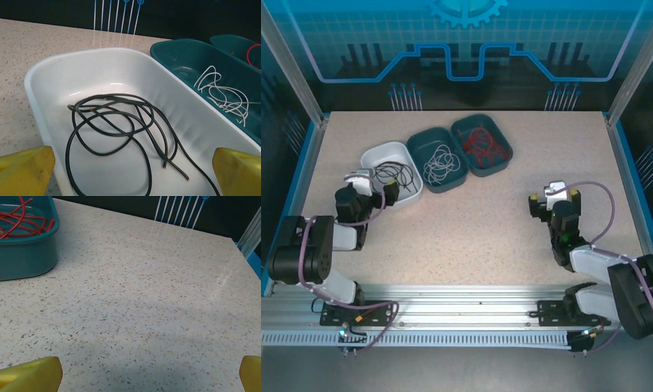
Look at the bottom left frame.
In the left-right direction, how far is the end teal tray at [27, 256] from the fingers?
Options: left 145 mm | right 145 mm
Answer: left 145 mm
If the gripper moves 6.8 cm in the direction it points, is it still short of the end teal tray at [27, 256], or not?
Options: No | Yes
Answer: Yes
